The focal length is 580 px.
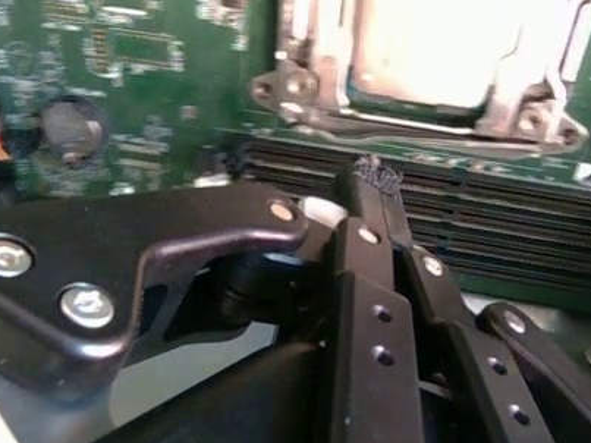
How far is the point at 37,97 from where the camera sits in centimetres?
20.5

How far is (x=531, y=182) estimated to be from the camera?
18.0 centimetres

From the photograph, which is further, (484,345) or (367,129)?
(367,129)

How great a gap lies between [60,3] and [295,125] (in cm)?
8.3

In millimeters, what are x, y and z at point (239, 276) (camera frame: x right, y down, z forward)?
(-10, 10, 110)

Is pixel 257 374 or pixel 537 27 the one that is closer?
pixel 257 374

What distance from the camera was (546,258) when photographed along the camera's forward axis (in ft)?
0.627

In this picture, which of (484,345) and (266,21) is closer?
(484,345)

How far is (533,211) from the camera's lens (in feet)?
0.602

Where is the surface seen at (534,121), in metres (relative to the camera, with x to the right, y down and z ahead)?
(0.069, -0.029, 0.165)

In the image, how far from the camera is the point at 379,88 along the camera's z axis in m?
0.168

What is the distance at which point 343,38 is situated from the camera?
6.48 inches

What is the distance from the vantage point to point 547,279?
0.196 metres

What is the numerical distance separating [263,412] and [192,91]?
0.137 meters

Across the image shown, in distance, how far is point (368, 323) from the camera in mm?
88

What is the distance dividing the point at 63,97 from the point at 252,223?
12.5 centimetres
